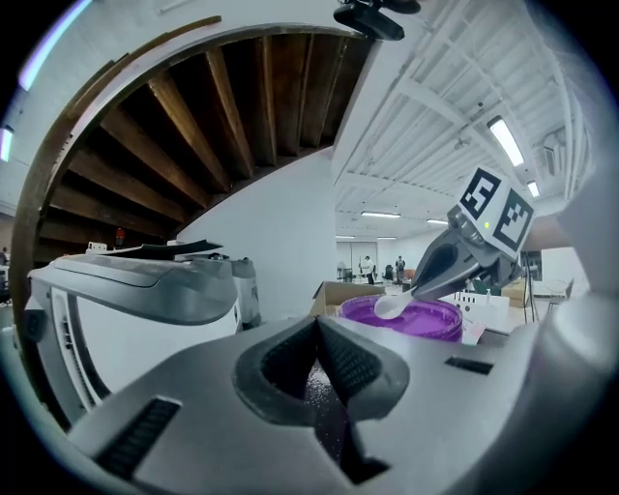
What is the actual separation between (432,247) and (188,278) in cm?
44.2

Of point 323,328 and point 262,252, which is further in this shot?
point 262,252

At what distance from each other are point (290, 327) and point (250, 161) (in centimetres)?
150.1

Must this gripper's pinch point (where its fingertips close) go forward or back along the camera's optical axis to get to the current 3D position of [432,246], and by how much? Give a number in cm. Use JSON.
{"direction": "forward", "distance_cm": 9.1}

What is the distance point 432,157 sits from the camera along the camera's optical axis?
165.1cm

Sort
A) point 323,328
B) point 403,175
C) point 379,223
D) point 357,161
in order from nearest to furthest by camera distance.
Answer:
point 323,328, point 357,161, point 403,175, point 379,223

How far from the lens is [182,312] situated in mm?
185

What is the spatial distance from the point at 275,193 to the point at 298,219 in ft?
1.206

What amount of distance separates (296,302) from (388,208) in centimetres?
346.2

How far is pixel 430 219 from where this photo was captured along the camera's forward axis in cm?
397.0

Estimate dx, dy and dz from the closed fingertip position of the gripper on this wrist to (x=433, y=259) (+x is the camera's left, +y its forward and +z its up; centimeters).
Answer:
(-17.9, 7.7, 3.3)

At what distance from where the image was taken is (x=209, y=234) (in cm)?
127.5

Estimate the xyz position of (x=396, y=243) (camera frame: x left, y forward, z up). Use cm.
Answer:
(-293.3, 469.8, 12.2)

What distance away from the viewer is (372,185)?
2540mm

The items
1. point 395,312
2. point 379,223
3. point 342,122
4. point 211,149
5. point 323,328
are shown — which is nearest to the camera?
point 323,328

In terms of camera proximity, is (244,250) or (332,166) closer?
(244,250)

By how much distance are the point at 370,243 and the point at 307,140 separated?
4.212m

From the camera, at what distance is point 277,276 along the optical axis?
4.750 feet

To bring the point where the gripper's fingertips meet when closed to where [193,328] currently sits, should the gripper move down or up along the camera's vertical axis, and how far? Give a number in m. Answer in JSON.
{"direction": "down", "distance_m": 0.087}

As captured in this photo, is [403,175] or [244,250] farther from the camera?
[403,175]

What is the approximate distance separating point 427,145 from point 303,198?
6.233ft

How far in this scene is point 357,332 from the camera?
0.079 metres

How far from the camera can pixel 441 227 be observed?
4.110m

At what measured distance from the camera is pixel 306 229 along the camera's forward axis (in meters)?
1.539

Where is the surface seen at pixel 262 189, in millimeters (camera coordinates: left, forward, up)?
(511, 1410, 597)

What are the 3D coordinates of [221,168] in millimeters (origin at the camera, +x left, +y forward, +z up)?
(784, 1052, 673)

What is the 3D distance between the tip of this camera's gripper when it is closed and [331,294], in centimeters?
94.1
